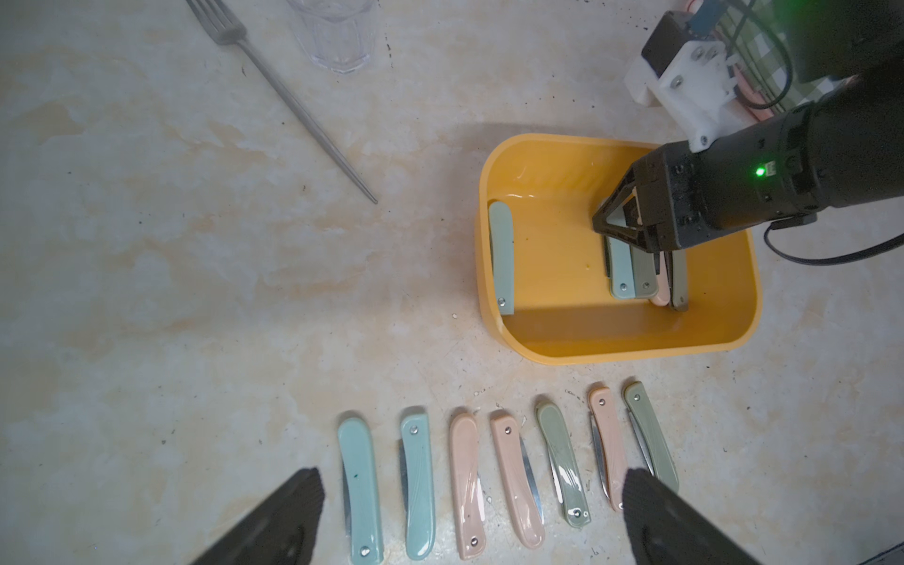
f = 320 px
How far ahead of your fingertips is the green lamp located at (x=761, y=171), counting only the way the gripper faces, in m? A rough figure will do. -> About 0.11 metres, forward only.
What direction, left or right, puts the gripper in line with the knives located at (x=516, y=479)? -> For the knives located at (x=516, y=479), it's right.
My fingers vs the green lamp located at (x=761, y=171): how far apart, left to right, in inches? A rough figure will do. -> Maybe 6 inches to the right.
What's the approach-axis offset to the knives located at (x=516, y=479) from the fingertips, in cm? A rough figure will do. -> 10 centimetres or so.
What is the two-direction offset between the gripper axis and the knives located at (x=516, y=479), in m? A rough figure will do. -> It's 0.05 metres to the right and 0.15 metres down.
